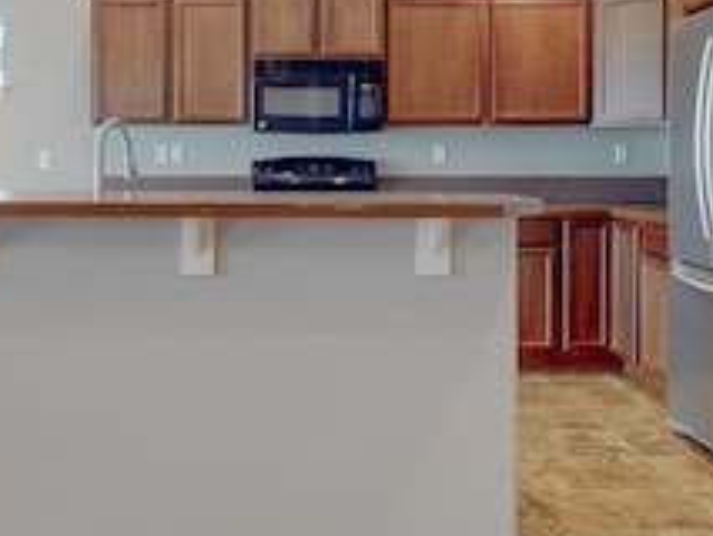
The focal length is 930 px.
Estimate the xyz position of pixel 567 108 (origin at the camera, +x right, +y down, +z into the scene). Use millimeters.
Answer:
(1218, -952, 5467)

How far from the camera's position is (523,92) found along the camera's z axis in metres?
5.46

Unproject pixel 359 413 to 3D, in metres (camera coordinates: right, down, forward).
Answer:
(0.00, 0.39, 2.62)

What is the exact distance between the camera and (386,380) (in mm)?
2620

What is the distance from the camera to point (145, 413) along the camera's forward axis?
2.57 m

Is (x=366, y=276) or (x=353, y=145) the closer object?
(x=366, y=276)

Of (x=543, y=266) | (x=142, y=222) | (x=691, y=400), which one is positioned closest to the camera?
(x=142, y=222)

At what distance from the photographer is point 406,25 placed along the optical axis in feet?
17.5

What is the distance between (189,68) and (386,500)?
10.8 ft

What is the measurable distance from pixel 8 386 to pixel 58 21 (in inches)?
137

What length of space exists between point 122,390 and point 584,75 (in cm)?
380

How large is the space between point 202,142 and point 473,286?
10.8 ft

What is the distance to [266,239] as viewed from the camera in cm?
255

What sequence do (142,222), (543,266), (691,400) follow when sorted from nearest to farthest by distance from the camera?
1. (142,222)
2. (691,400)
3. (543,266)

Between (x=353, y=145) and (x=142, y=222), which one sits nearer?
(x=142, y=222)

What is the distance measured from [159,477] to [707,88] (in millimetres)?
2421

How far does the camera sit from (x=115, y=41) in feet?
16.8

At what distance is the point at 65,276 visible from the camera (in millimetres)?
2499

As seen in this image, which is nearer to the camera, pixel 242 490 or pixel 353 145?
pixel 242 490

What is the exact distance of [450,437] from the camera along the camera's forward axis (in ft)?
8.67

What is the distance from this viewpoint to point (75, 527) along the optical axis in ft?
8.46

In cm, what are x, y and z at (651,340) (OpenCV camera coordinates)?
(146, 33, 488)

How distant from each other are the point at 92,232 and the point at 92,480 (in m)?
0.68
